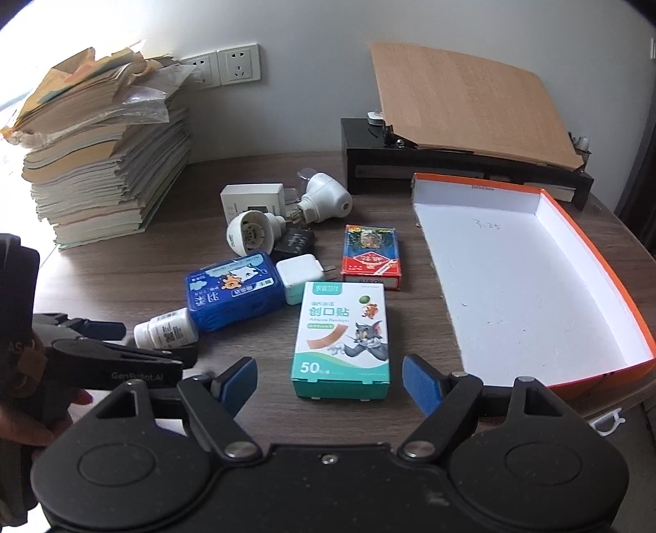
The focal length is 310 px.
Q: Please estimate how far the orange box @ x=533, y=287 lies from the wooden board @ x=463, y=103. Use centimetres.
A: Straight line: 32.7 centimetres.
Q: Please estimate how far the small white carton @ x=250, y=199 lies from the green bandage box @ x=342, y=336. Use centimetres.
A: Straight line: 21.5 centimetres.
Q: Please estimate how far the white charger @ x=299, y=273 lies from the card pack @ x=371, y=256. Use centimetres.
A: Straight line: 7.8 centimetres.
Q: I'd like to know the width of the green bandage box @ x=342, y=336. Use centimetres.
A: Around 6.9 centimetres across.
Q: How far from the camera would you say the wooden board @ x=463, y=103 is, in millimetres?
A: Around 408 millimetres.
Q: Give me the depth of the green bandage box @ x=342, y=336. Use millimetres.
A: Maybe 229 millimetres.
